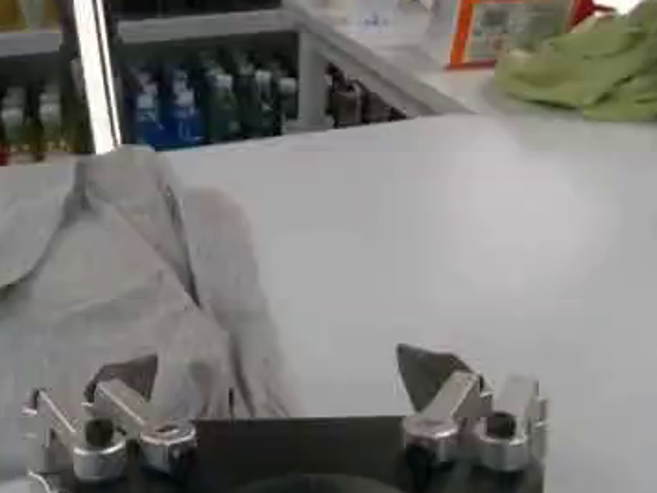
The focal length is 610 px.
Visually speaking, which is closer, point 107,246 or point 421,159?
point 107,246

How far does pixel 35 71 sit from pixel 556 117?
1088mm

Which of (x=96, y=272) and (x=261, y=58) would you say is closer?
(x=96, y=272)

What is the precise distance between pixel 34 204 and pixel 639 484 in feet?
1.188

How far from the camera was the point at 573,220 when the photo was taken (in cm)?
41.5

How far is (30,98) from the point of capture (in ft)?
3.872

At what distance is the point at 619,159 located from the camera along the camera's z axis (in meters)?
0.500

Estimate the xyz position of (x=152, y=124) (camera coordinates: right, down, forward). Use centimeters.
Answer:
(-35.2, -24.2, 118.2)

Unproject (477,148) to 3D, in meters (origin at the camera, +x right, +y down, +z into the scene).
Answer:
(0.118, -0.079, 0.504)

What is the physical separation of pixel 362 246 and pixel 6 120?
97.2 cm

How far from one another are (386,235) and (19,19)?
3.116 feet

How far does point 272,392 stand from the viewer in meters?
0.269

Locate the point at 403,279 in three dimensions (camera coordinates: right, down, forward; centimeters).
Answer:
(4.0, 1.8, 34.7)

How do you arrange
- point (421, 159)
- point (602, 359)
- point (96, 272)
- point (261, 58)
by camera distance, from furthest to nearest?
point (261, 58) → point (421, 159) → point (96, 272) → point (602, 359)

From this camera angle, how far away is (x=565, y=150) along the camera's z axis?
0.513 metres

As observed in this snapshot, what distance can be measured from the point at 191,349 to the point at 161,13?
98.2 cm

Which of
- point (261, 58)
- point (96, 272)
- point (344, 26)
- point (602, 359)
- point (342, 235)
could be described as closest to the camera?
point (602, 359)

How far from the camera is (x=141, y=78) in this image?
1.249 metres

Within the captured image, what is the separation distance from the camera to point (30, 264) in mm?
331

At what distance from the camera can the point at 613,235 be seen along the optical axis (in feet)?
1.317

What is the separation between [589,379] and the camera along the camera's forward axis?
29.1 centimetres

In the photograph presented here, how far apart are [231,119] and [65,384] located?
1033 millimetres
